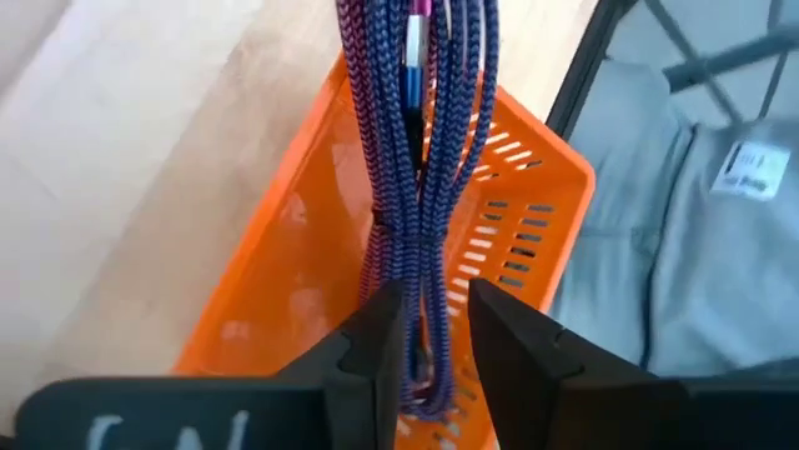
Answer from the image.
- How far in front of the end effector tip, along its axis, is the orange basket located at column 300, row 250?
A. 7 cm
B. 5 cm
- A
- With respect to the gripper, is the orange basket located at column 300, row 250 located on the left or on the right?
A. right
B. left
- B
